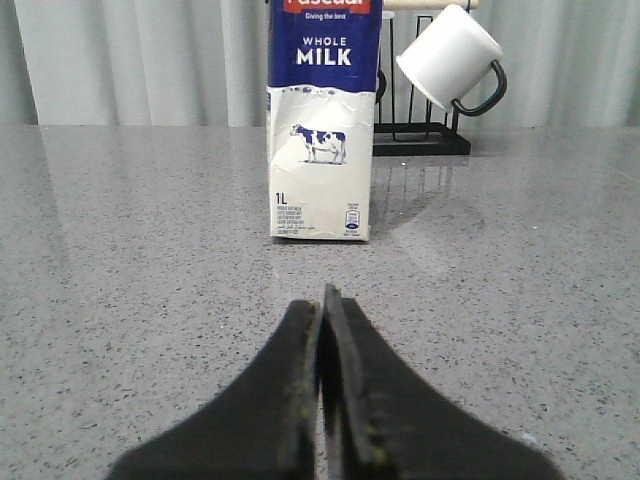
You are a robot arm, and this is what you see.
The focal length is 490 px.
Q1. Report the depth value at the white mug. Measure in cm. No need to be exact. Use a full sentence.
A1. The depth of the white mug is 52cm.

Q2. Test: the white mug width greater than 20cm?
A2. Nope

